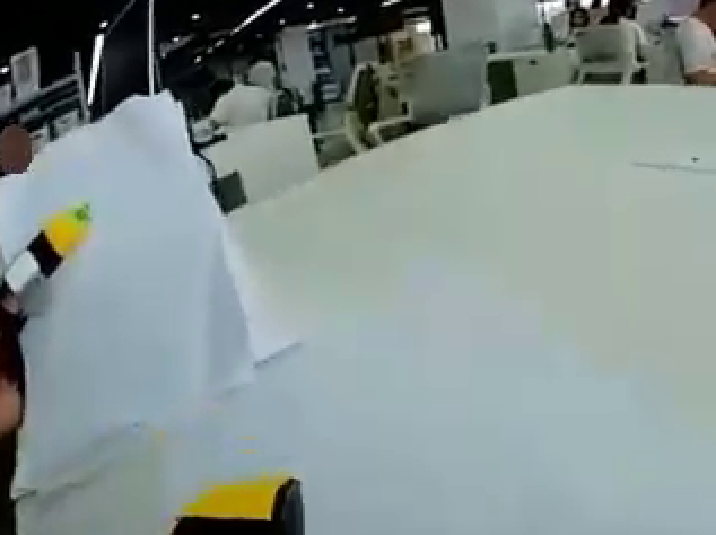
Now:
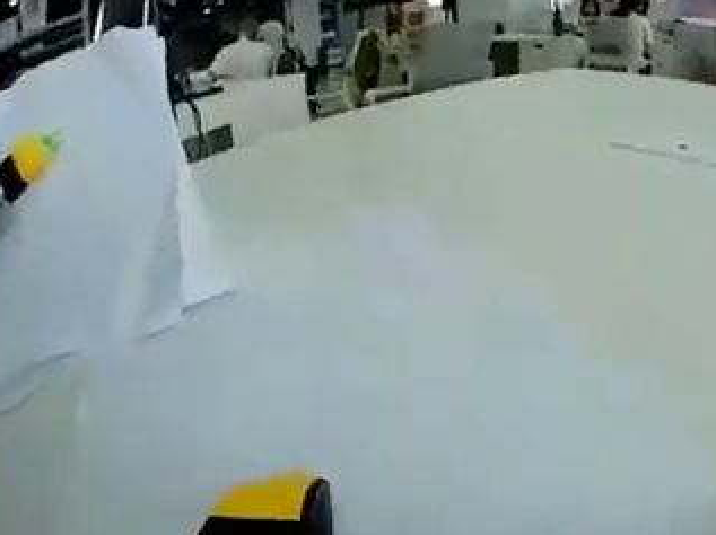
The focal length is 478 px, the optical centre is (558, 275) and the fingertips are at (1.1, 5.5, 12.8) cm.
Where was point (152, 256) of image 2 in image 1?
[210, 318]
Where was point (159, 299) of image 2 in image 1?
[223, 360]
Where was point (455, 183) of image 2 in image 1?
[486, 220]
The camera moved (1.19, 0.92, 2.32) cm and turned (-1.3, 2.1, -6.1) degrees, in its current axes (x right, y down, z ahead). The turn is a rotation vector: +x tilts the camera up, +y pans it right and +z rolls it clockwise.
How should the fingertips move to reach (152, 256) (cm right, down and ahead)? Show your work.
In image 1: (210, 318)
Lens distortion: too large to triangulate
Depth ≈ 20.0 cm
Right of the camera ≈ -23.3 cm
Down from the camera ≈ -1.1 cm
From the fingertips = (right, down, depth) - fingertips = (-23.3, -1.1, 20.0) - (1.1, 5.5, 12.8) = (-24.4, -6.6, 7.2) cm
Would closing now pinch that exact spot? no
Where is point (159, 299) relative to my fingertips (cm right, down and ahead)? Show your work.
In image 1: (223, 360)
Lens distortion: too large to triangulate
Depth ≈ 19.0 cm
Right of the camera ≈ -21.5 cm
Down from the camera ≈ 1.3 cm
From the fingertips = (right, down, depth) - fingertips = (-21.5, 1.3, 19.0) - (1.1, 5.5, 12.8) = (-22.6, -4.2, 6.2) cm
Would closing now pinch that exact spot? no
